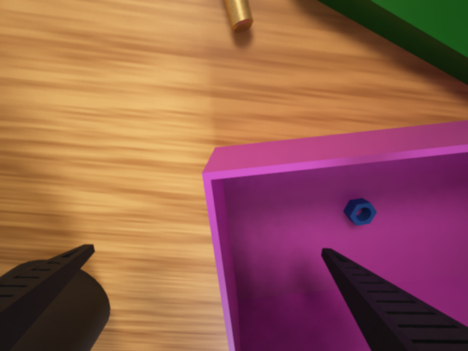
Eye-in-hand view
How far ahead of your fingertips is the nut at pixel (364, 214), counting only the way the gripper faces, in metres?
approximately 0.05 m
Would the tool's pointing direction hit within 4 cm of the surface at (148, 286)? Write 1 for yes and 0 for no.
0
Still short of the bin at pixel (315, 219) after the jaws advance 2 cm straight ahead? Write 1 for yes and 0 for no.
1
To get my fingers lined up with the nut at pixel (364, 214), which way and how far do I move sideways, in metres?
0.10 m right
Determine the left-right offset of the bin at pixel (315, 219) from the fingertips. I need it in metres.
0.07 m right
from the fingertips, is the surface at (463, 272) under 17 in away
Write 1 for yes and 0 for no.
1
